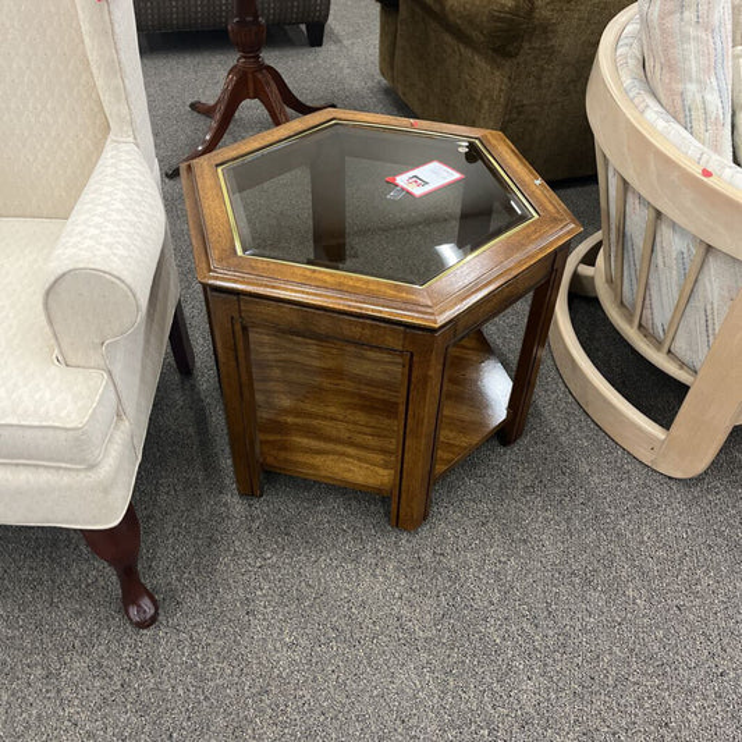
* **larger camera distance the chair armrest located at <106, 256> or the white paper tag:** the white paper tag
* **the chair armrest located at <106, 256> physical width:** 0.14 metres
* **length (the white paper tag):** 0.12 metres
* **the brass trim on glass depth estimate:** 1.95 metres
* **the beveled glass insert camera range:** 1.78 metres
